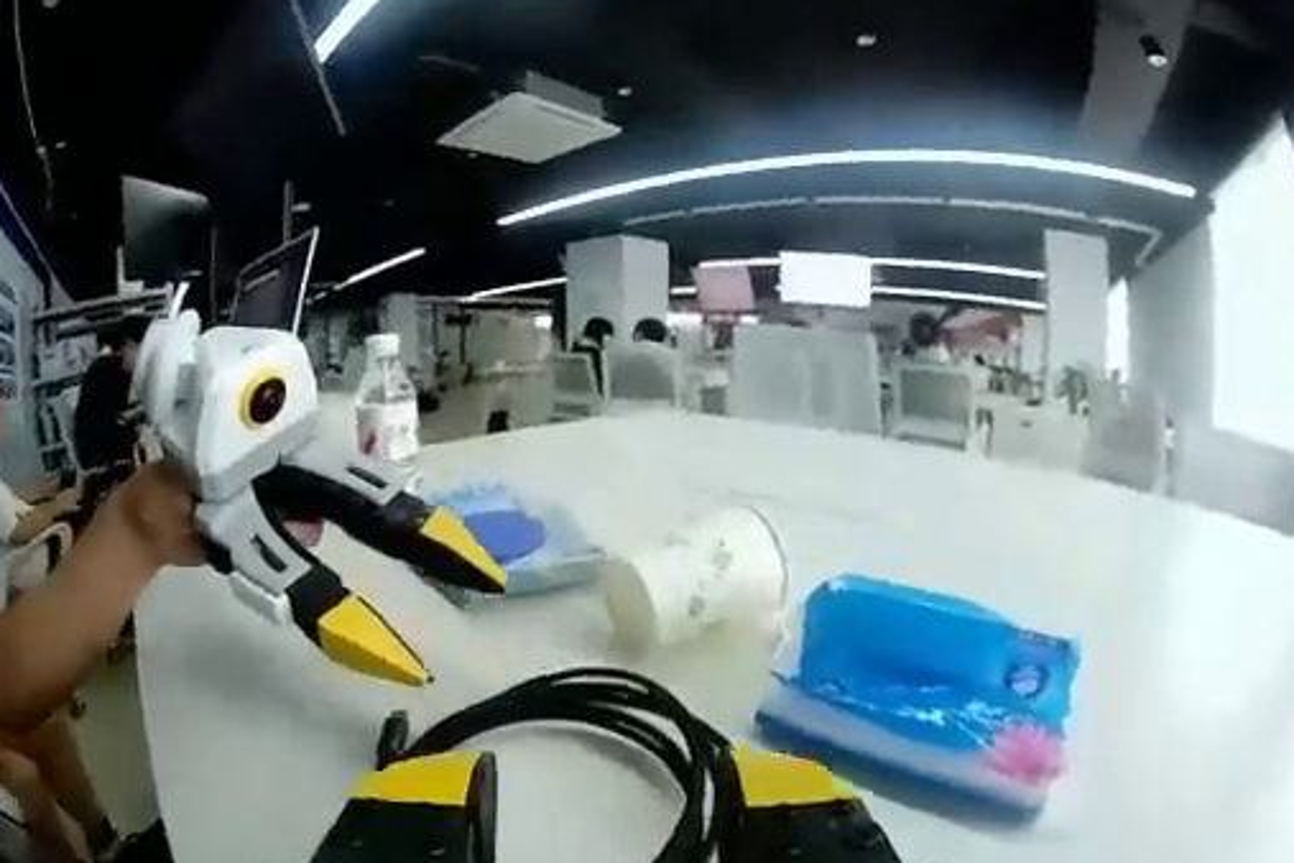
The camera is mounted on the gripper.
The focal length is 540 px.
Question: If motion from the tipped cup's position to the tissue pack's position continued one more equal step, would it end up to the left or right of the tissue pack?
Options: left | right
Answer: right

Question: Moving the tissue pack away from the photo's centre by pulling: which side is the puller on, right or left?
Options: right | left
Answer: right

Question: Moving at the same steady speed straight from the camera, which could the gripper reach last, the tipped cup or the blue packet at pixel (511, 532)?
Options: the tipped cup | the blue packet
Answer: the blue packet

